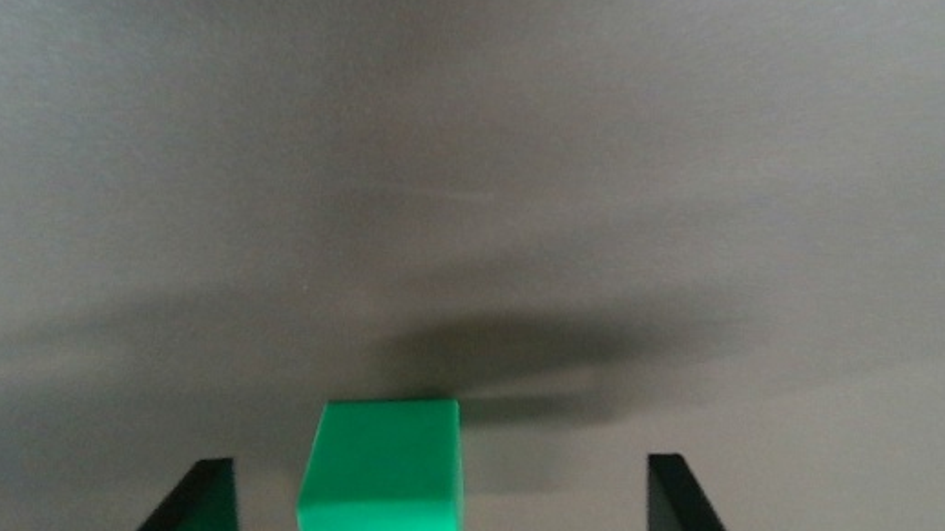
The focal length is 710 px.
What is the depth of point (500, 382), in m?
0.184
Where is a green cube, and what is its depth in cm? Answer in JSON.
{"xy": [380, 504], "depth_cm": 15.6}
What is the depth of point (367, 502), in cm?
15.6
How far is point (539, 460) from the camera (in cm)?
19.5
